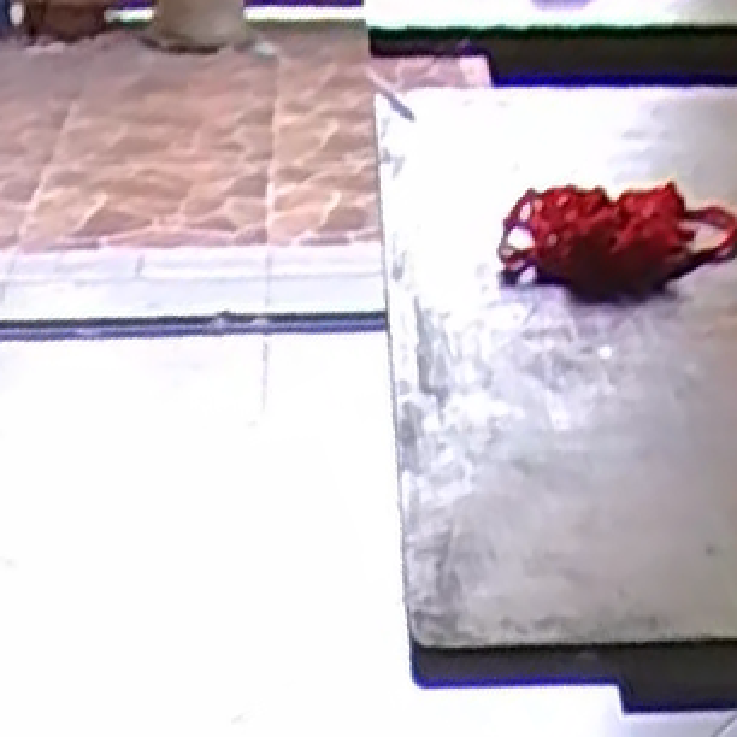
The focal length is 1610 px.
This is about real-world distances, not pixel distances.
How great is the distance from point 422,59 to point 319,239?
1.62 metres

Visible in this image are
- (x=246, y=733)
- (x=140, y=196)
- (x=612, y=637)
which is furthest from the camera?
(x=140, y=196)

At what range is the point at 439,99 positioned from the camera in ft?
2.53

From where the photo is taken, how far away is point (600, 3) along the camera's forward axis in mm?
892

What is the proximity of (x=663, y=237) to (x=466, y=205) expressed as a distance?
0.09 m

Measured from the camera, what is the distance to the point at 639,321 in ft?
1.97

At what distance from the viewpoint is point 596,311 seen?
604 mm

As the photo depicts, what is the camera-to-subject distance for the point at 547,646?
0.46 metres

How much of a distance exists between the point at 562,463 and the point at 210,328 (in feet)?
5.84

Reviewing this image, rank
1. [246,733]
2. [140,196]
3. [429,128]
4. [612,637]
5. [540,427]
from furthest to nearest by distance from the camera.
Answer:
[140,196] → [246,733] → [429,128] → [540,427] → [612,637]

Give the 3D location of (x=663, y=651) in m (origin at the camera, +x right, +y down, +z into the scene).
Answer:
(0.086, 0.082, 0.462)

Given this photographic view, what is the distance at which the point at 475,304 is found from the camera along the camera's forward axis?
609mm

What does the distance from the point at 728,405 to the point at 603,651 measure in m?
0.12

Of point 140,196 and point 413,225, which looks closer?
point 413,225

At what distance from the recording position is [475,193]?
682mm

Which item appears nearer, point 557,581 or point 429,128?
point 557,581

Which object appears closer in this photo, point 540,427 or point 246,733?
point 540,427

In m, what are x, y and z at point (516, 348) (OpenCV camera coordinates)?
(0.054, -0.007, 0.583)

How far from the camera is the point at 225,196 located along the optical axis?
2.67 metres

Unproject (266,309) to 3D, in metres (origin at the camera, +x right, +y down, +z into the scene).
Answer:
(-0.143, -0.082, 2.286)

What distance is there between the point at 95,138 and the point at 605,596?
247.9 cm

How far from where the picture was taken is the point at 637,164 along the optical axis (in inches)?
27.83

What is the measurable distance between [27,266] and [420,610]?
6.821ft
